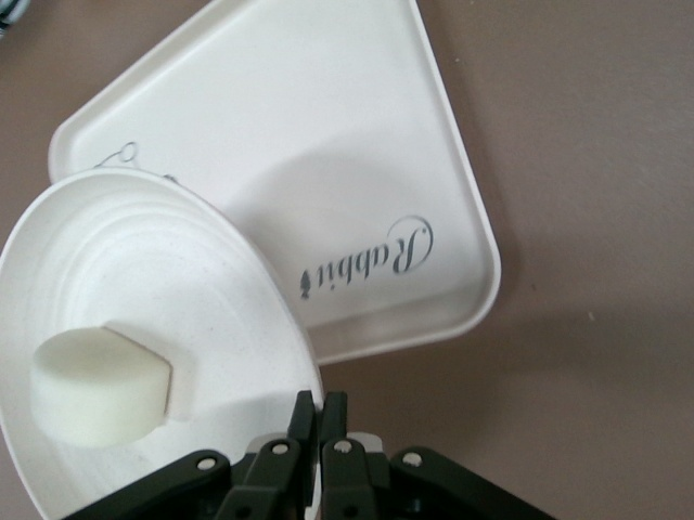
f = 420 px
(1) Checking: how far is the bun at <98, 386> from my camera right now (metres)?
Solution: 0.180 metres
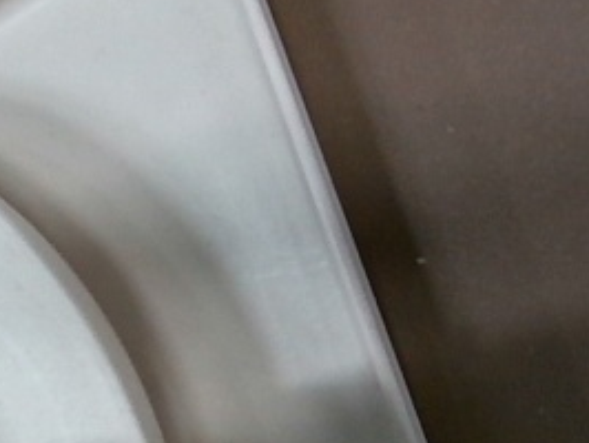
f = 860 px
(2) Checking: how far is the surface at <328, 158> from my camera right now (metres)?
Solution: 0.170 metres
